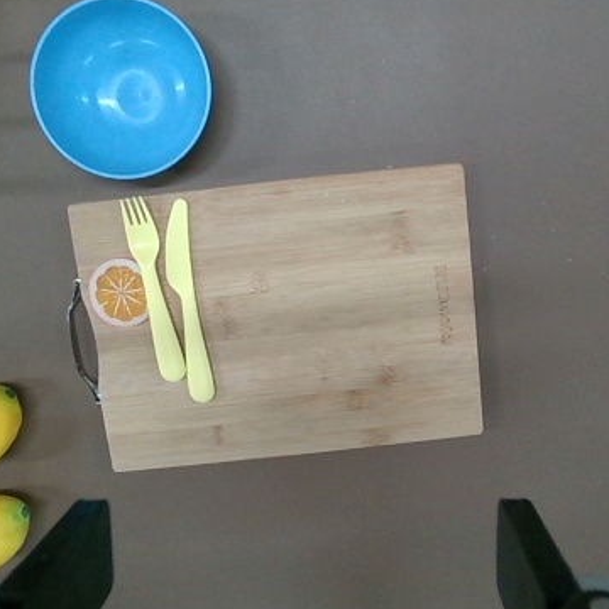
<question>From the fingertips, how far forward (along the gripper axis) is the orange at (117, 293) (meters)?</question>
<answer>approx. 0.384 m</answer>
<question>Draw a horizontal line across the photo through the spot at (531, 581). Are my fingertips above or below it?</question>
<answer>above</answer>
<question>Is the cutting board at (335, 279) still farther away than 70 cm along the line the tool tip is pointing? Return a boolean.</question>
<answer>false</answer>
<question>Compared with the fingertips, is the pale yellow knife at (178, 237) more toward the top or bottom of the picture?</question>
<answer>top</answer>
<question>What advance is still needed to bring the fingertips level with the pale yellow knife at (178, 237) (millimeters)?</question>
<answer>approx. 383 mm</answer>
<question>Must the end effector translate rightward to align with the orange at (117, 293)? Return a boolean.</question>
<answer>false</answer>
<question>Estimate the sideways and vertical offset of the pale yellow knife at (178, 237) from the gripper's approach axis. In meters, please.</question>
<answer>left: 0.130 m and up: 0.052 m</answer>
